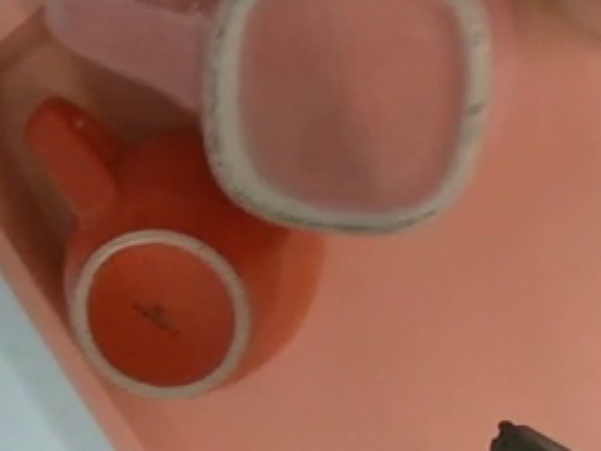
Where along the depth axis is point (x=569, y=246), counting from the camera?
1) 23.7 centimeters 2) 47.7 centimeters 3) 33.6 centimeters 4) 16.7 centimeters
1) 23.7 centimeters
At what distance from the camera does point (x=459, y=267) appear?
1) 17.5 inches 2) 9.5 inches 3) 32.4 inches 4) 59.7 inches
2) 9.5 inches
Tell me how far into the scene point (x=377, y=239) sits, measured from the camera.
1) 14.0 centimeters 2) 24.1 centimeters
2) 24.1 centimeters
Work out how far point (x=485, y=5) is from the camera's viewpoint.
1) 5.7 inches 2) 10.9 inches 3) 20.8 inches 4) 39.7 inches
1) 5.7 inches
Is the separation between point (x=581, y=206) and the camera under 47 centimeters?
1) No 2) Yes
2) Yes
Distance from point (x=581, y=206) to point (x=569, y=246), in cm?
1.0 centimeters
